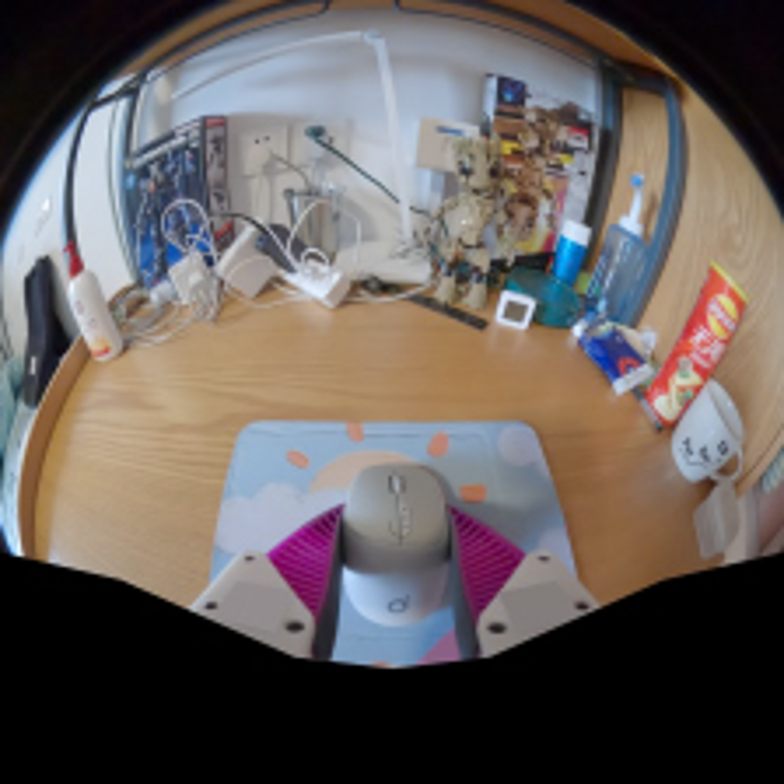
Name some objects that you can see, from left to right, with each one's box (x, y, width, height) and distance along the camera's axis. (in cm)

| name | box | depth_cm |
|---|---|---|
| white desk lamp | [172, 28, 258, 256] | 43.1 |
| blue mouse pad | [210, 420, 364, 245] | 21.6 |
| white power strip | [276, 262, 74, 46] | 34.8 |
| robot model figure | [427, 136, 77, 172] | 36.8 |
| small white square clock | [494, 290, 42, 39] | 35.2 |
| blue cylindrical container | [553, 220, 39, 67] | 35.8 |
| blue snack package | [578, 326, 76, 70] | 29.5 |
| clear blue bottle | [584, 175, 64, 151] | 33.2 |

